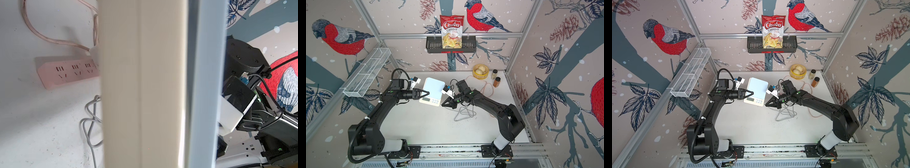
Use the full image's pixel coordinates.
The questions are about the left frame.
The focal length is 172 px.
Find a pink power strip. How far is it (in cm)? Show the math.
Location: (66, 71)
Edge pixels: (65, 61), (70, 82)
Size in the image = √((70 - 65)² + (82 - 61)²) = 22 px
True size ≈ 4.4 cm
Depth = focal length · true size / size in the image = 172 · 4.4 / 22 = 34.4 cm
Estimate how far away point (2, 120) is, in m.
0.256
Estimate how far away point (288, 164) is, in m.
0.428
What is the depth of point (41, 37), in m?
0.357
